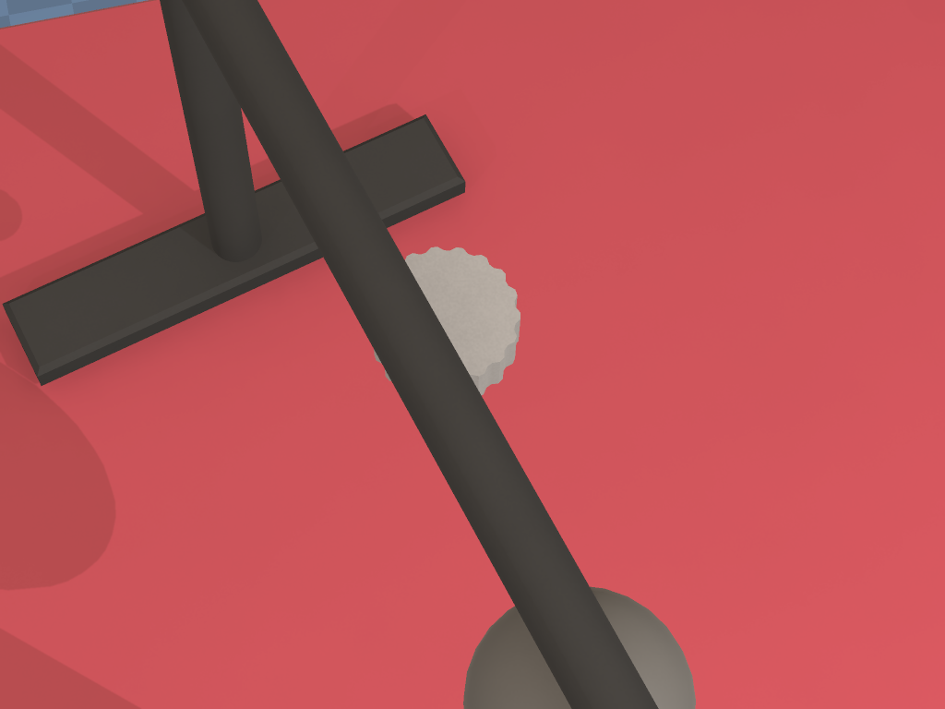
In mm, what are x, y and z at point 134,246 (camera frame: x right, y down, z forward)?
(-115, -36, 738)

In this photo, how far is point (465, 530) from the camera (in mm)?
712

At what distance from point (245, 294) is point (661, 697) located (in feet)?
0.92

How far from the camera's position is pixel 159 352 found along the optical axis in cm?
73.5

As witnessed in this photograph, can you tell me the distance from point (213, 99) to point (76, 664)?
188 millimetres

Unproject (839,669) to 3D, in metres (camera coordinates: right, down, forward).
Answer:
(0.117, 0.101, 0.695)

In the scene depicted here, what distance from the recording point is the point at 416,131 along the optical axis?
0.76 meters

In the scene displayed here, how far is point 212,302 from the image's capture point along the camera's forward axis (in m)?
0.74

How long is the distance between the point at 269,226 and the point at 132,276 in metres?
0.05

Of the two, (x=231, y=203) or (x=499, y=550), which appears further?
(x=231, y=203)

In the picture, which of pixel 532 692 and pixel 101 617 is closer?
pixel 532 692

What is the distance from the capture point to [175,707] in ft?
2.25

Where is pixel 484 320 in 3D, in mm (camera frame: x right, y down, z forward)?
(3, -9, 554)

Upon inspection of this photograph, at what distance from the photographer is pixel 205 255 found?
737 mm

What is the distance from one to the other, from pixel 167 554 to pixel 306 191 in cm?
21.2

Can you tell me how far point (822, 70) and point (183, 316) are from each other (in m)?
0.25

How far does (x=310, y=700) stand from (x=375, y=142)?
19.6 cm

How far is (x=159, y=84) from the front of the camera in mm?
777

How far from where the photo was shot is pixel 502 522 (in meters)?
0.50

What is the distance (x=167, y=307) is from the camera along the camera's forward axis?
0.73m
